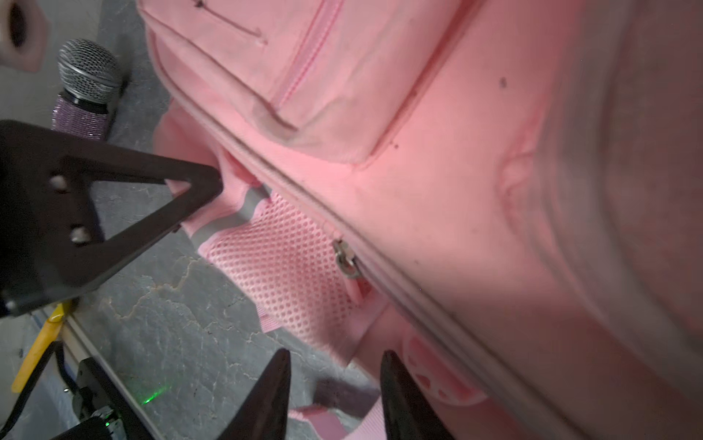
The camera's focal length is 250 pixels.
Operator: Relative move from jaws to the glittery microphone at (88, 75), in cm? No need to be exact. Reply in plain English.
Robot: 26 centimeters left, 10 centimeters up and 22 centimeters forward, gripper frame.
